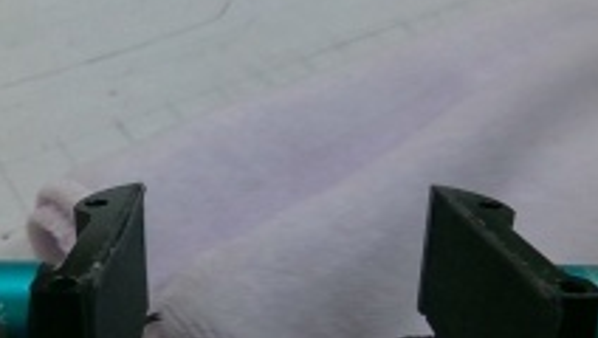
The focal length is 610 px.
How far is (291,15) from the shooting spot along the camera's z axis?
25.9 cm

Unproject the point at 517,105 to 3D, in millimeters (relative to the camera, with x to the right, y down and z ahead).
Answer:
(66, -19, 197)

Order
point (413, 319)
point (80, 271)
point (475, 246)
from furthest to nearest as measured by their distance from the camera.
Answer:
point (413, 319)
point (475, 246)
point (80, 271)

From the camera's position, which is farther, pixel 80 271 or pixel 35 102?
pixel 35 102

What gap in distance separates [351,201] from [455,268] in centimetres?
4.2

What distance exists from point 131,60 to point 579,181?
151 mm

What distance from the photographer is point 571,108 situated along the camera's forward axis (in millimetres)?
212

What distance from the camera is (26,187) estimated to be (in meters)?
0.17

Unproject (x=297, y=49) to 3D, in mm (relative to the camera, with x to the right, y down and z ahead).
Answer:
(-1, -46, 243)

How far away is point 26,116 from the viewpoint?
0.19 metres

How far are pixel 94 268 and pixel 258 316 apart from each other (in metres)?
0.04

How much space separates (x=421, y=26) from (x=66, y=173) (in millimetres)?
169

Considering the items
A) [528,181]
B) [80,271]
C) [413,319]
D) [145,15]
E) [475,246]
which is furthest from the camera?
[145,15]

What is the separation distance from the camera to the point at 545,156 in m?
0.20

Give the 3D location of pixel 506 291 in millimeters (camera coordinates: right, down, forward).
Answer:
(26, 16, 82)

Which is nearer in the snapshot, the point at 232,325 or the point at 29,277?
the point at 29,277

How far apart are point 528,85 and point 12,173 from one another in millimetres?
161

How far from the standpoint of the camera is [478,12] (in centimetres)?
29.4

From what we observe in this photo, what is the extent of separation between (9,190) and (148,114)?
53mm

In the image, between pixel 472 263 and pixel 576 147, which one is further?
pixel 576 147

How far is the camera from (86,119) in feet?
0.62

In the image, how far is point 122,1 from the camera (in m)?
0.24

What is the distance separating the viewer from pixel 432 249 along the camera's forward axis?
0.10m
